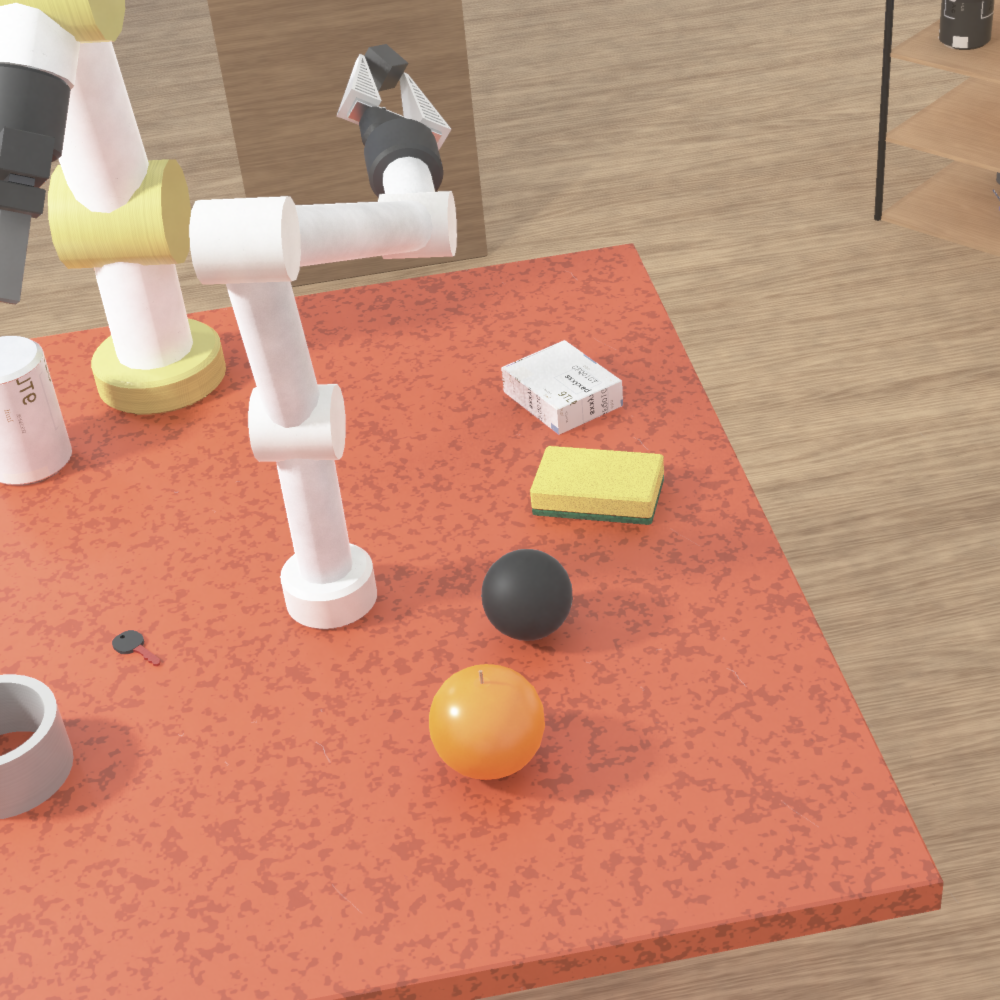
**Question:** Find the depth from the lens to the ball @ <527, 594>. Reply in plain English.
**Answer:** The camera is 1.19 meters from the ball @ <527, 594>.

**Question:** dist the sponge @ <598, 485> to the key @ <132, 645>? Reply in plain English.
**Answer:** Around 0.38 meters.

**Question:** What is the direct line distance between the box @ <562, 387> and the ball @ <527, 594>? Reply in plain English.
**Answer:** roughly 0.31 meters

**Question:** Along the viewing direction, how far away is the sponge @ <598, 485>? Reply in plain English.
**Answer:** Around 1.34 meters.

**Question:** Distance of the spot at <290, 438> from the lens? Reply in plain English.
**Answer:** Approximately 1.17 meters.

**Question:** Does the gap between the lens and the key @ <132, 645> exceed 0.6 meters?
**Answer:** yes

